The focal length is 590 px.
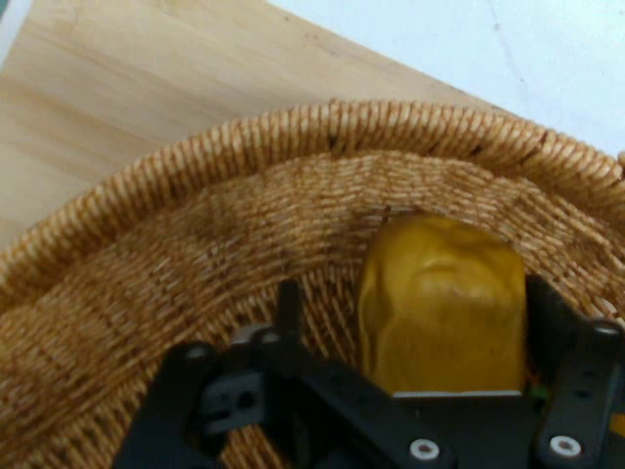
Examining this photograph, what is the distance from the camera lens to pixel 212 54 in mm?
237

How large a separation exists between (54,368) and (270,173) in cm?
9.9

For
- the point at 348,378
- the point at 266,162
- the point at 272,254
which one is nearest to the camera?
the point at 348,378

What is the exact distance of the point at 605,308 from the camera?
206 millimetres

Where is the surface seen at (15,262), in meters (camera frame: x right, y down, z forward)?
(-0.074, 0.007, 0.149)

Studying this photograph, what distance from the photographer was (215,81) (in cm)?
23.6

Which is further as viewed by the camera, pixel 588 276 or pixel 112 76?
pixel 112 76

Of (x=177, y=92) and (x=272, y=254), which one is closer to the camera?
(x=272, y=254)

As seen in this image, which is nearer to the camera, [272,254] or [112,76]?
[272,254]

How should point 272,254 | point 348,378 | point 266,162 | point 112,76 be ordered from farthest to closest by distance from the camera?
point 112,76, point 272,254, point 266,162, point 348,378

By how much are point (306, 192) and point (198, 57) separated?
0.279 feet

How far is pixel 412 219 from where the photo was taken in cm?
18.7

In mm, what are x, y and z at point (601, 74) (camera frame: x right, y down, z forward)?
(120, -66, 248)

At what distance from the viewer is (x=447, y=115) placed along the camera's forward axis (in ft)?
0.518

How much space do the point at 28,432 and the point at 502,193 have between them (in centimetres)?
17.8

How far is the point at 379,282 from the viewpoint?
177 millimetres

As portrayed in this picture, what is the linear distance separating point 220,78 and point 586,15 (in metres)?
0.155

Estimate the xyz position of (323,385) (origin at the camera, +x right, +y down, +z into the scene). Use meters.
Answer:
(0.002, 0.030, 0.115)

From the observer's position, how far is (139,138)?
233mm

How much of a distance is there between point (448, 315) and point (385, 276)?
0.84 inches

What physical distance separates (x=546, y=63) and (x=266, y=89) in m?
0.117

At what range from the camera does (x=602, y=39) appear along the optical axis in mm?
249

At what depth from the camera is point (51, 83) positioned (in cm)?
23.3
